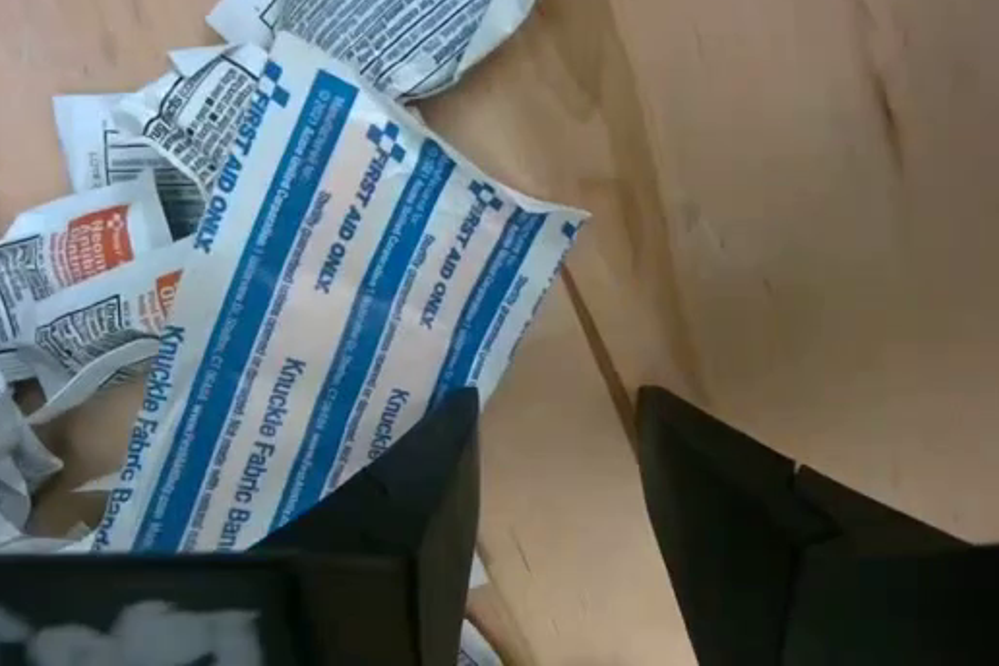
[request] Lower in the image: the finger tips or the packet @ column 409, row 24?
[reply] the finger tips
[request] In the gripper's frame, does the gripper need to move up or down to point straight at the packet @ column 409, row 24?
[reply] up
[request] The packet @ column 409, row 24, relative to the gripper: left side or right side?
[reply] left
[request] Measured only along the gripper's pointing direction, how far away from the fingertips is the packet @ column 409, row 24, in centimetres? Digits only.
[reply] 0.9
